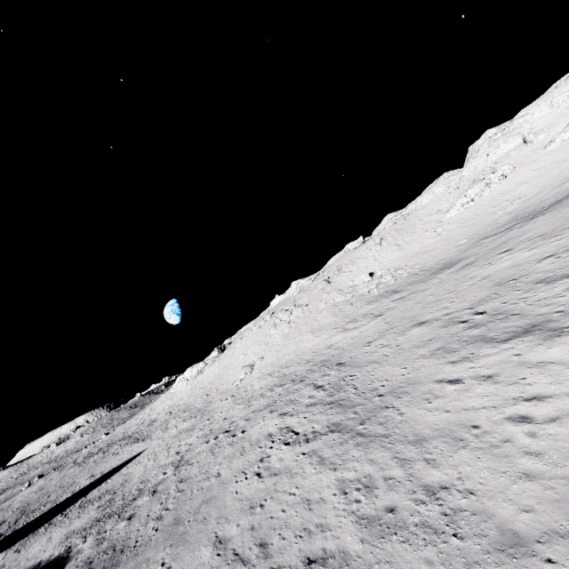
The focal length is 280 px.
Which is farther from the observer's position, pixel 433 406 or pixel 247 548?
pixel 433 406

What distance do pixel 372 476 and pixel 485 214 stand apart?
136 ft

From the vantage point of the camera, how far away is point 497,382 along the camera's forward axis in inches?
434

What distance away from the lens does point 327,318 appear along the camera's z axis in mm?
38438

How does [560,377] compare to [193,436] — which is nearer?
[560,377]

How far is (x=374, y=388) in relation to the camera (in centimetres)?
1557

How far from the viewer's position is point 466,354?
45.2 feet

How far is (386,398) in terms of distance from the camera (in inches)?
557

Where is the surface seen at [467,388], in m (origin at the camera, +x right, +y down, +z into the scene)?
(7.49, 4.28, 11.66)

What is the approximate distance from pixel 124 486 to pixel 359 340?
24588mm

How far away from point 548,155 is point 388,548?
180 feet

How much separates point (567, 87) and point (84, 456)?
10644 cm

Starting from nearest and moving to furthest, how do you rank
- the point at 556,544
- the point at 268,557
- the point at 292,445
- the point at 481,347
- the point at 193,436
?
the point at 556,544 < the point at 268,557 < the point at 481,347 < the point at 292,445 < the point at 193,436

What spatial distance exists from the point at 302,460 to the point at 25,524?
112 ft

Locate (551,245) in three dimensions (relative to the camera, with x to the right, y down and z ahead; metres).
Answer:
(17.46, -2.53, 18.59)

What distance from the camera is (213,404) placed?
35750mm

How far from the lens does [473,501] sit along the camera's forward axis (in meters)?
7.57

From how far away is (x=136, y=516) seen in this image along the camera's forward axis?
56.3ft

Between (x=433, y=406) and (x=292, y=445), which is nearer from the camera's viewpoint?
(x=433, y=406)

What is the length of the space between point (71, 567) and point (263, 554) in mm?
14180

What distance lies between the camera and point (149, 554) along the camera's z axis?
12.5 meters

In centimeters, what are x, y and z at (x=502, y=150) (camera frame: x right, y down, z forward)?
(4018, -2463, 5238)

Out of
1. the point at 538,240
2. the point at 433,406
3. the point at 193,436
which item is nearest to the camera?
the point at 433,406
